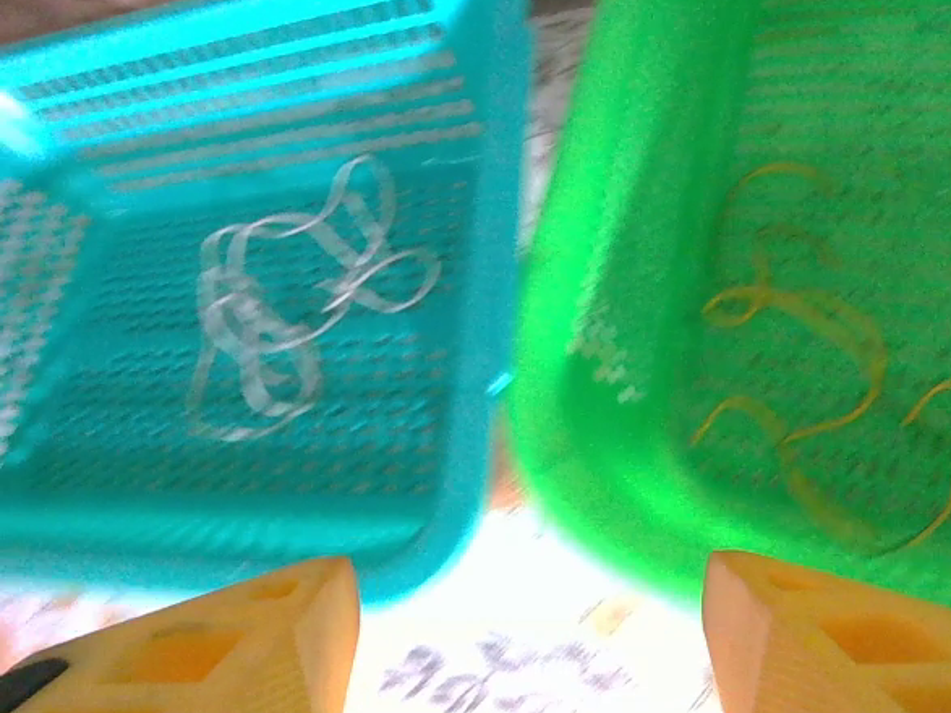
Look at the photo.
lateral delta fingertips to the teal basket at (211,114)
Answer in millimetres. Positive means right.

-171

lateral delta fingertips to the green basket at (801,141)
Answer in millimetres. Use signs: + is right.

130

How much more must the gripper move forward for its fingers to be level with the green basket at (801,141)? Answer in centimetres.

23.4

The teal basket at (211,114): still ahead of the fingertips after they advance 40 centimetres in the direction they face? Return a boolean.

false

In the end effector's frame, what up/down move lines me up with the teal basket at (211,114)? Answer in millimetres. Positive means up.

41

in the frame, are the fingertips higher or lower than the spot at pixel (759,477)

lower

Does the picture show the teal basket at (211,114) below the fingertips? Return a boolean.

false

